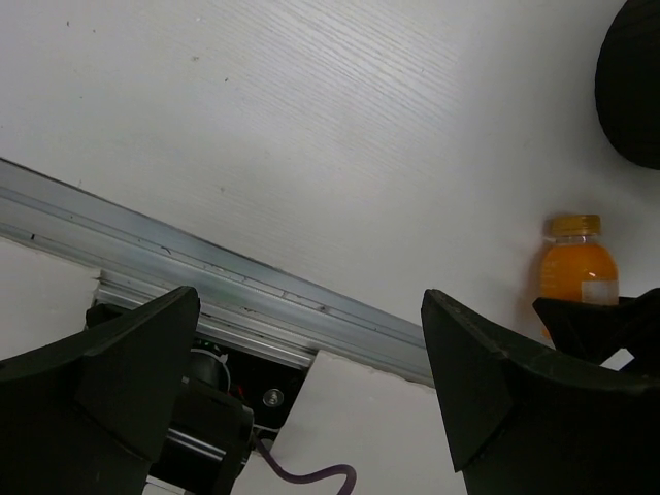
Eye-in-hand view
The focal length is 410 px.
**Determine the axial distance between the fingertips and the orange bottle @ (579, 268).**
Approx. 13.6 centimeters.

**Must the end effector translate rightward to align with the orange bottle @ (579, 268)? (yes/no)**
Yes.

